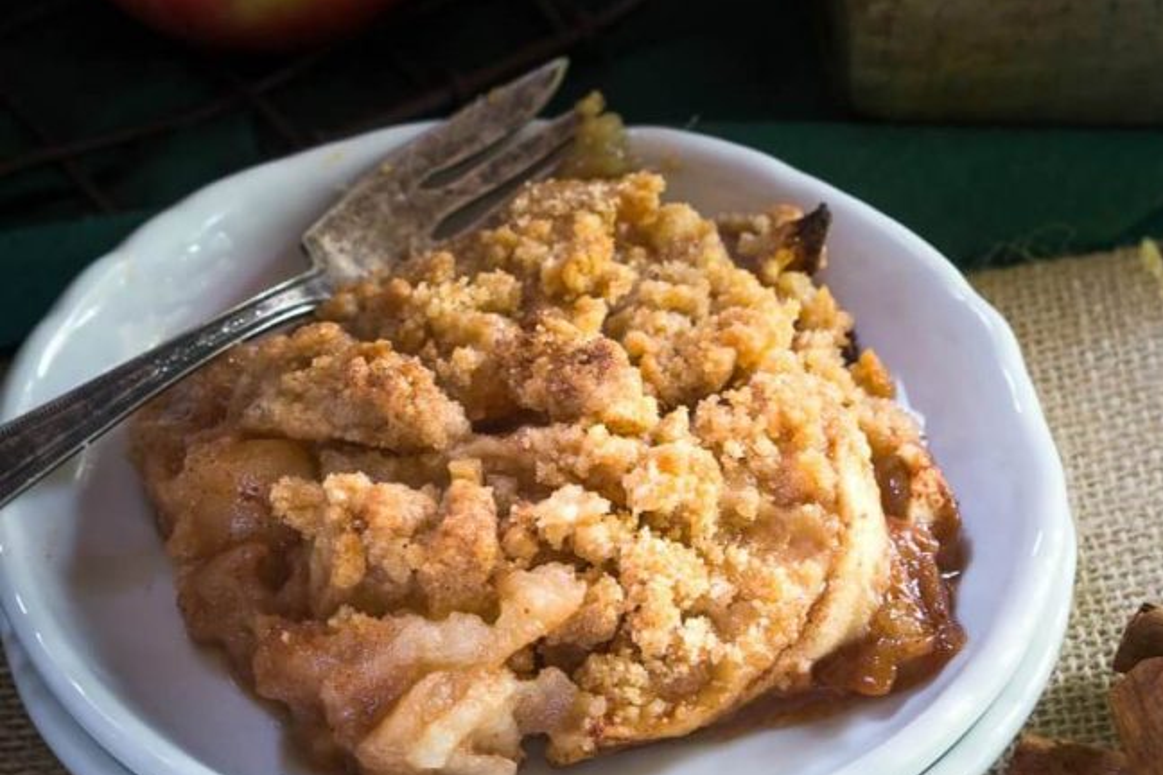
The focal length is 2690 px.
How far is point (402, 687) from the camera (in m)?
0.325
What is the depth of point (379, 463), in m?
0.348
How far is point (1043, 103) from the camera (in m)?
0.443
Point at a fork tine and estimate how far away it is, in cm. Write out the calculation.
Location: (480, 124)
Edges: (397, 176), (566, 69)
Size in the image = √((566 − 397)² + (176 − 69)²) = 200 px
Physical size ≈ 3.0 cm
Depth = focal length × physical size ÷ size in the image = 2690 × 3.0 ÷ 200 = 40.4 cm
